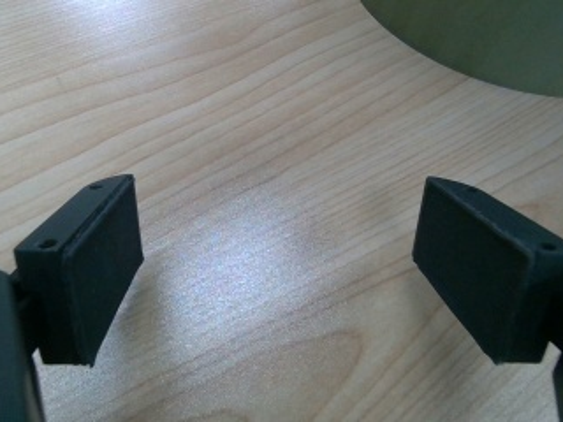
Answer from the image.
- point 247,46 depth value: 6.4 in
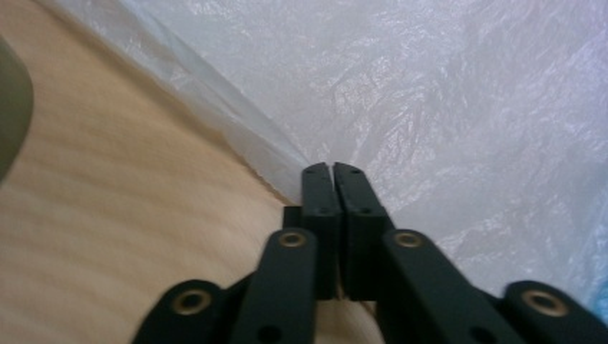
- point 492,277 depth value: 3.4 in
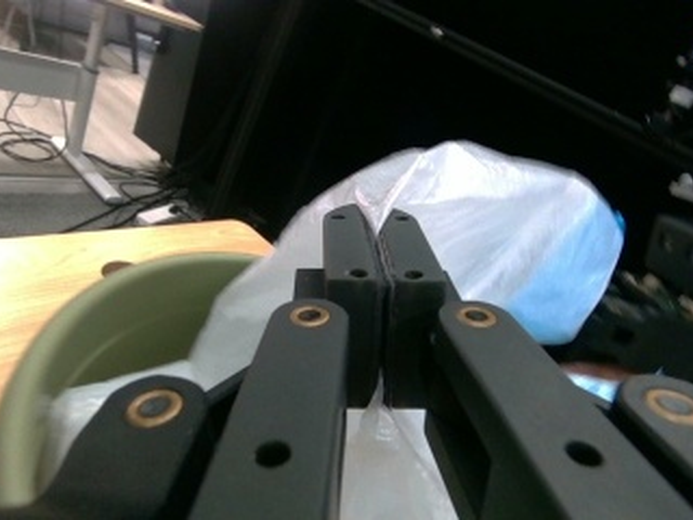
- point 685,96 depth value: 37.7 in
